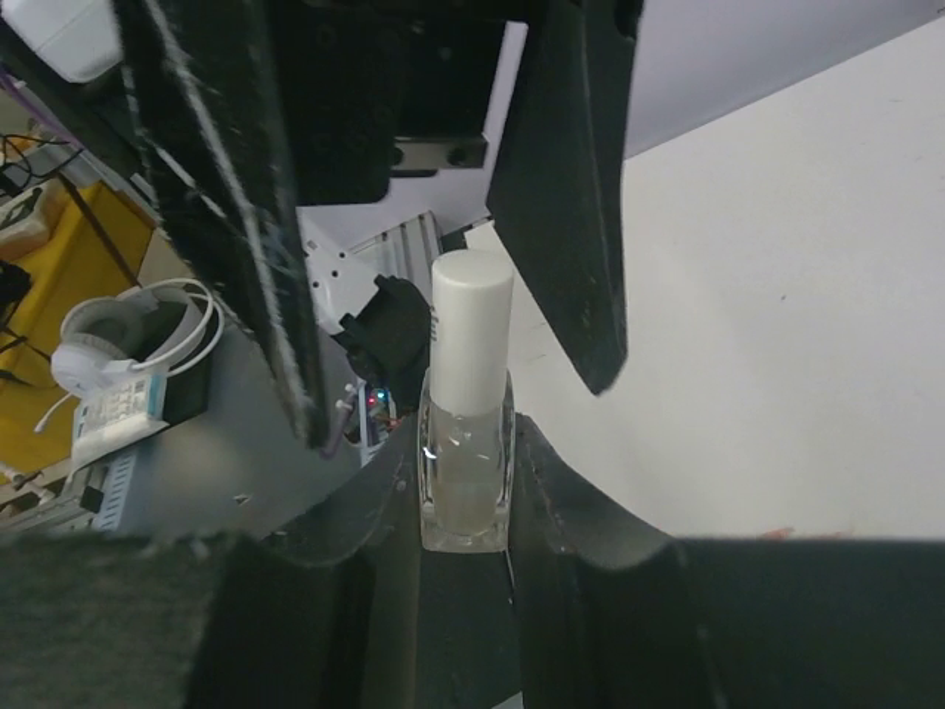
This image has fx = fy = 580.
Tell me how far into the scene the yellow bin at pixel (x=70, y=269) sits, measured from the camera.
8.0 ft from the camera.
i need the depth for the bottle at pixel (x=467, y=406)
About 0.4 ft.
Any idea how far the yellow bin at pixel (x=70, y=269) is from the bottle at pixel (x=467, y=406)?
That's roughly 9.5 ft.
